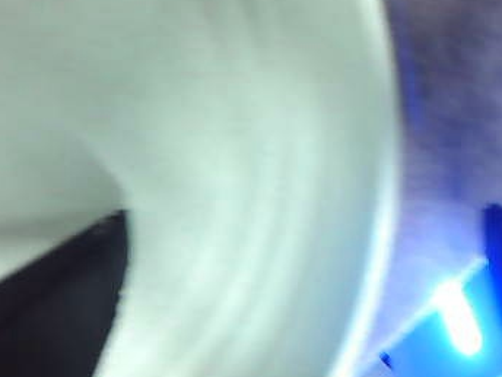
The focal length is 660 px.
gap fingertips the cream-white plate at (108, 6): 5.9 cm.
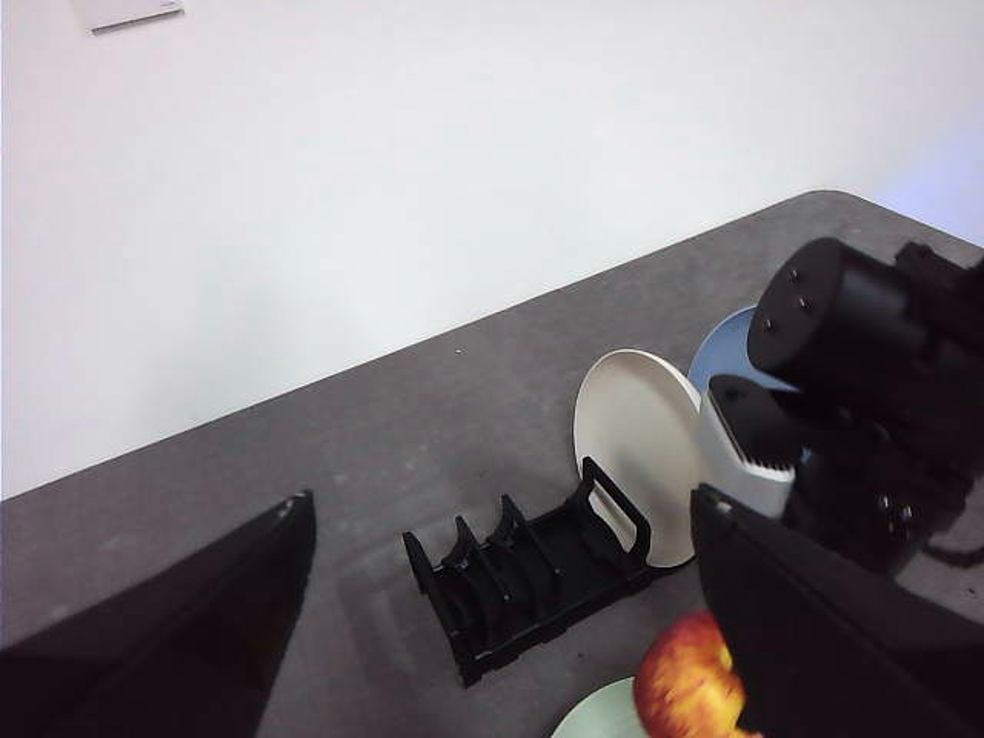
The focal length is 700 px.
gap fingertips the apple: 29.1 cm.
